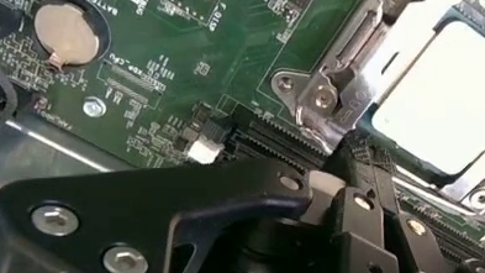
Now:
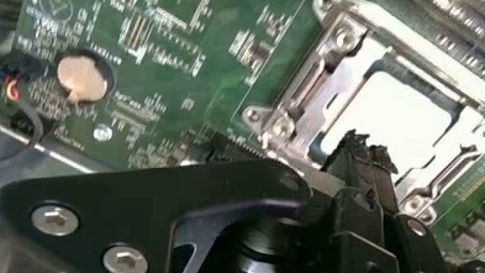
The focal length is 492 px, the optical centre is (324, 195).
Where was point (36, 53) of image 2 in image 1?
[7, 1]
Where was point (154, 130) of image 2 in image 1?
[159, 103]
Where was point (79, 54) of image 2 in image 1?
[63, 2]
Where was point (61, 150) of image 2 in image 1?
[43, 129]
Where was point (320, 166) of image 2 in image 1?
hidden
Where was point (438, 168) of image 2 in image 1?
out of view
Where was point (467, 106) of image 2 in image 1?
out of view
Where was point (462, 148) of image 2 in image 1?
out of view
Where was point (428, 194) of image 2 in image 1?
out of view
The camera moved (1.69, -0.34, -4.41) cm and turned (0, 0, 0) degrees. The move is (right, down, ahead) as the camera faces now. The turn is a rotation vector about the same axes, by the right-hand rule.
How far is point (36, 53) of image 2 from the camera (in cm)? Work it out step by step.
Match in image 1: (7, 1)
Lens distortion: too large to triangulate
Depth by eye ≈ 19.7 cm
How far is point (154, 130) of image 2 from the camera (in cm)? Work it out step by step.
Match in image 1: (159, 103)
Lens distortion: small
With the camera's turn undone = (159, 103) rotated by (0, 0, 0) degrees = (159, 103)
Disparity in y = 103 − 130 = -27 px
Pixels from centre = 103 − 195 = -92 px
Depth = (focal length × move down − pixels from centre × move ahead) / disparity = (492 × (-0.34) − (-92) × (-4.41)) / (-27) = (-167.28 − 405.72) / (-27) = -573 / (-27) = 21.2 cm
